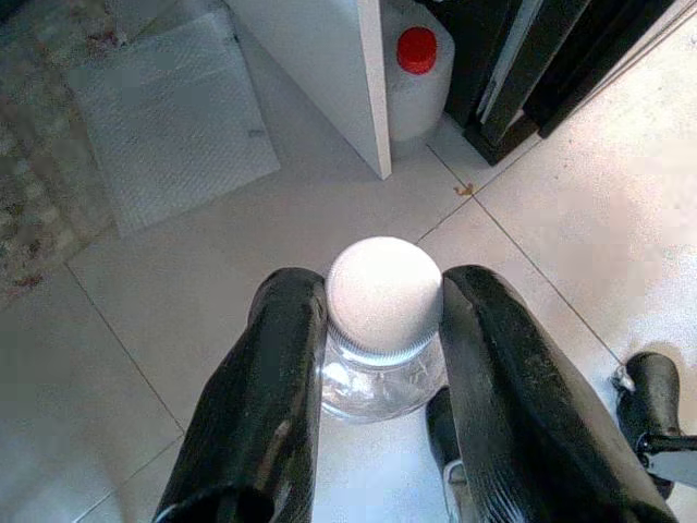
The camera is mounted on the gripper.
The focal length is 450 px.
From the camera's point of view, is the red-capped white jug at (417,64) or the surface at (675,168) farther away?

The surface at (675,168) is the more distant one.

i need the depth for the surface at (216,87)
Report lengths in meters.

Depth: 0.731 m.

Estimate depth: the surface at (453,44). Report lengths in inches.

18.8 in.

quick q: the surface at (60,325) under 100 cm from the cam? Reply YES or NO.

YES.

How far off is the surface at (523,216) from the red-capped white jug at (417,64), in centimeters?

Around 31.4 cm.

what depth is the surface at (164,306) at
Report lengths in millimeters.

716 mm or so.

